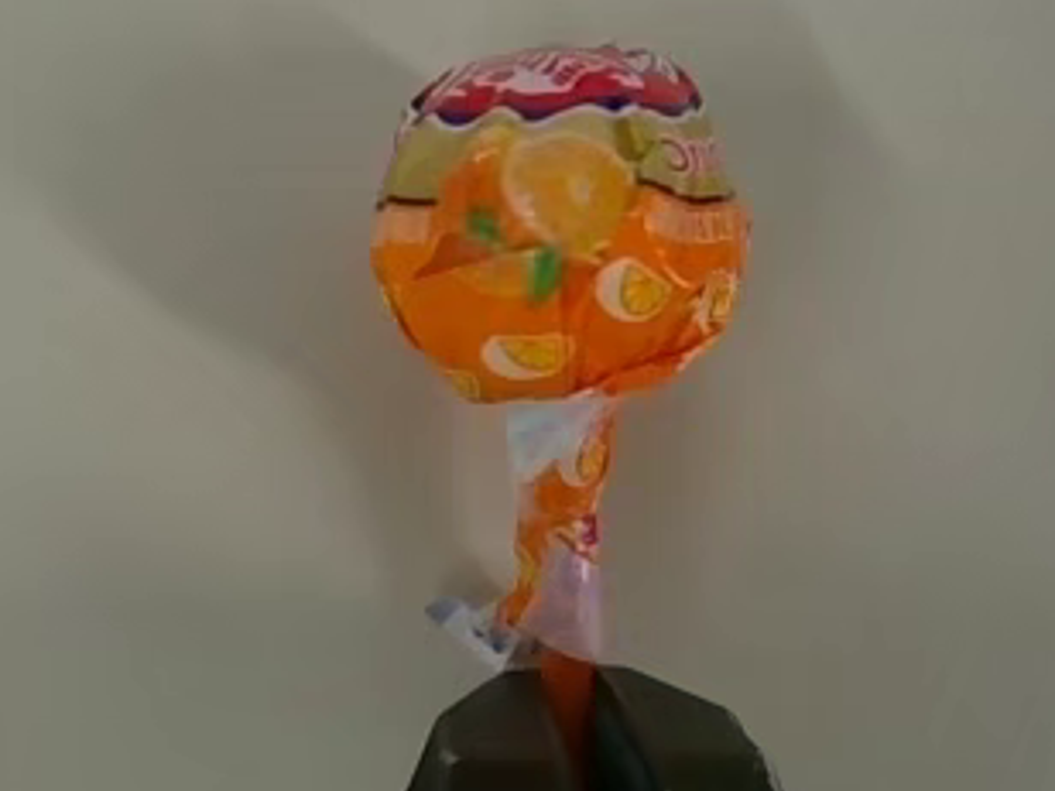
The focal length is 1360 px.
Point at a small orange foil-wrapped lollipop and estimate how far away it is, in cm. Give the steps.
Pixel: (560, 220)
Opposite edges: (456, 387), (734, 289)
Span in the image = sqrt((734 - 456)^2 + (387 - 289)^2) = 295 px
True span ≈ 2.0 cm
Depth = focal length * true span / span in the image = 1360 * 2.0 / 295 = 9.2 cm
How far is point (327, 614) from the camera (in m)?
0.104
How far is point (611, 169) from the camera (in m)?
0.088
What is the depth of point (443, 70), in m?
0.102
